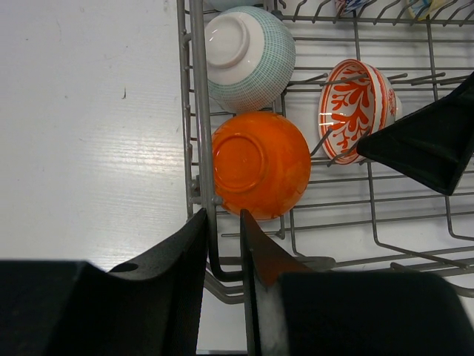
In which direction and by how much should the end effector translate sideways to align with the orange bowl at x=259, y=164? 2.5 centimetres right
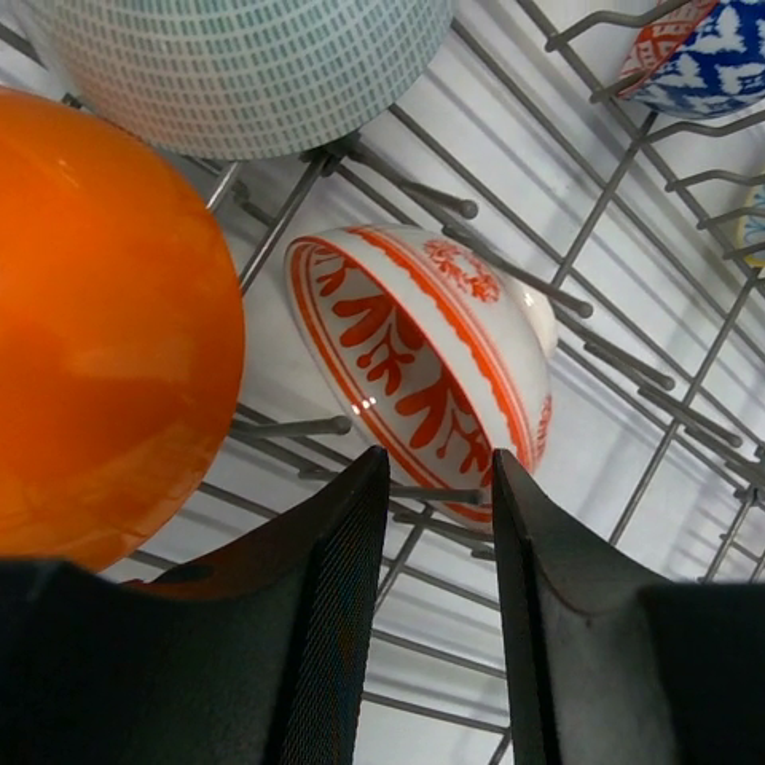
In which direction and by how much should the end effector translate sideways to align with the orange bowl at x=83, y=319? 6.2 centimetres left
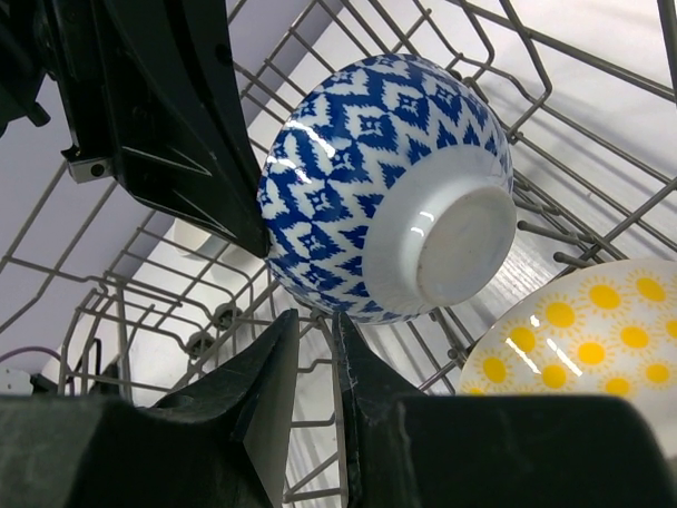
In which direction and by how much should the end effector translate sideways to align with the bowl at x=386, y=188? 2.4 centimetres right
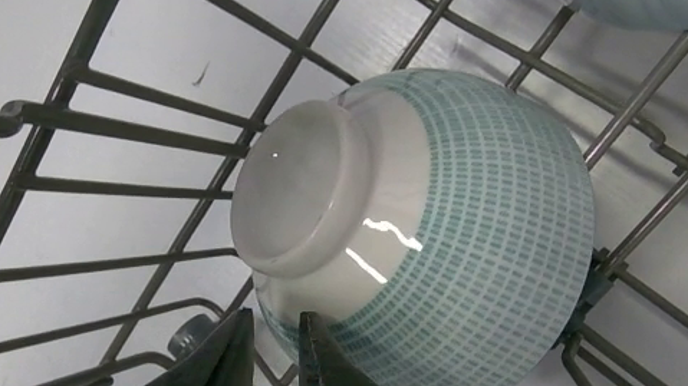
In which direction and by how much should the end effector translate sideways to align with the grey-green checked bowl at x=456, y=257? 4.3 centimetres right
